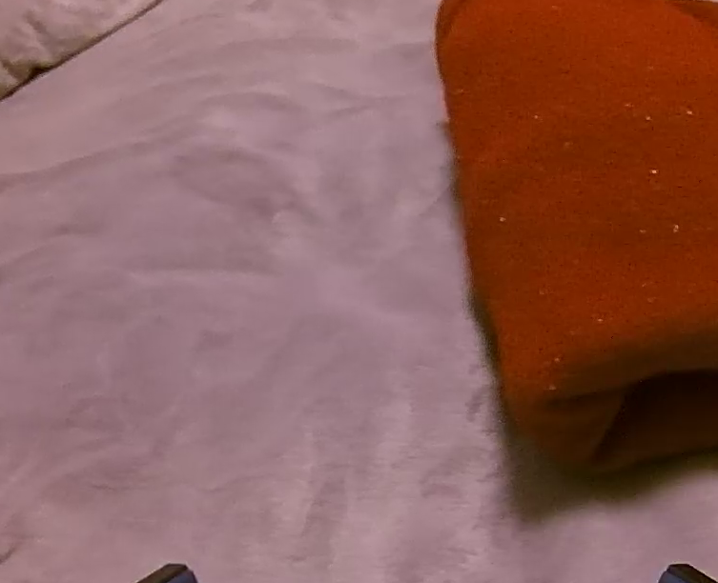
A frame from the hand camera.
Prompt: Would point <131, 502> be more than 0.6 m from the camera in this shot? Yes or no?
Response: no

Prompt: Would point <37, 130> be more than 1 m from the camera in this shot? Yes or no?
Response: no

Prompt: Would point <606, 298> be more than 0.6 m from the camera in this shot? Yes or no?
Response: no

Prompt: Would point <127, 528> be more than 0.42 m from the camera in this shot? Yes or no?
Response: no

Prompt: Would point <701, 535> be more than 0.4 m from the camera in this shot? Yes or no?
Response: no

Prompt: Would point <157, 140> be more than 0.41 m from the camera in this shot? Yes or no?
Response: yes

